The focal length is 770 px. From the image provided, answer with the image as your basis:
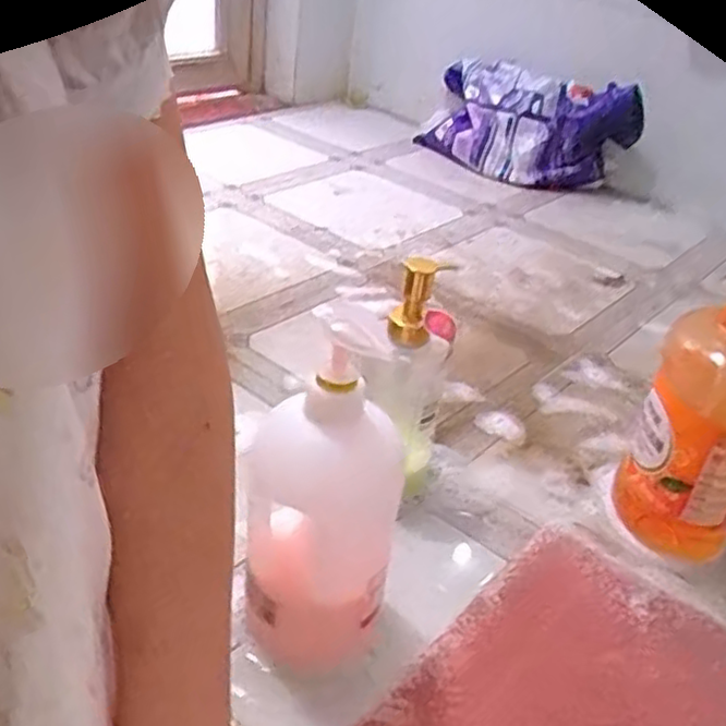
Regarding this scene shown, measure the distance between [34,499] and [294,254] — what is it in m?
0.81

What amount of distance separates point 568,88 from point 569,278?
39.9 cm

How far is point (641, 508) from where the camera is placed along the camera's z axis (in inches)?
26.18

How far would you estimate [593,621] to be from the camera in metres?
0.59

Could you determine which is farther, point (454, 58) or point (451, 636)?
point (454, 58)

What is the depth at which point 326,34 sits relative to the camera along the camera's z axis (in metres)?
1.55

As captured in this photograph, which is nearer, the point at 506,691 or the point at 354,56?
the point at 506,691

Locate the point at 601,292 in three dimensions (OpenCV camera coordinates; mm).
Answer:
(340, -100, 1100)

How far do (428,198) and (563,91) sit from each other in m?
0.28

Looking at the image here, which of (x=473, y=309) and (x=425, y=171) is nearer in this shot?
(x=473, y=309)

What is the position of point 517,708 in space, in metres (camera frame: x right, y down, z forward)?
(0.103, 0.231, 0.516)

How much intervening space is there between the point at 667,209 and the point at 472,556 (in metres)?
0.88

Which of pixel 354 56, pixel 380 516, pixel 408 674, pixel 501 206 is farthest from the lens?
pixel 354 56

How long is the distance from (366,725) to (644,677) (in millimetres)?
202

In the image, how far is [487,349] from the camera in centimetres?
87.6

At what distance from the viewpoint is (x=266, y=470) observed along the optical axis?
19.09 inches

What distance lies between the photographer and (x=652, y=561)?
0.65 meters

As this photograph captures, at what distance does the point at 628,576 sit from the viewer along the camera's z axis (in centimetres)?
63.2

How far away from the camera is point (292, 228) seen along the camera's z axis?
1.10 meters

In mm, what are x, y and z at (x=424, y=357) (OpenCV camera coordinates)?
(51, -5, 637)

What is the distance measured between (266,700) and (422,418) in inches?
9.85

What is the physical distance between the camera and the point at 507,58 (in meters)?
1.32

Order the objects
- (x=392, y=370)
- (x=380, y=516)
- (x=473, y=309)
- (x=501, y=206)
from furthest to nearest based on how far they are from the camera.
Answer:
(x=501, y=206), (x=473, y=309), (x=392, y=370), (x=380, y=516)
